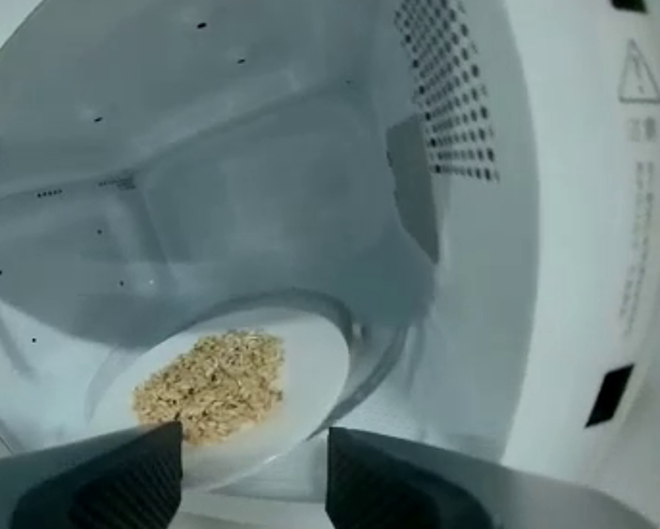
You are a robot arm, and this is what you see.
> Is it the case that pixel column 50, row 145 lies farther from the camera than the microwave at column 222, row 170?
Nope.
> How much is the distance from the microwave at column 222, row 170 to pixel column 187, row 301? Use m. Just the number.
0.167
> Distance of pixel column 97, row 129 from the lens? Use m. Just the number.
0.168
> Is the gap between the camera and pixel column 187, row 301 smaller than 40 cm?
Yep.
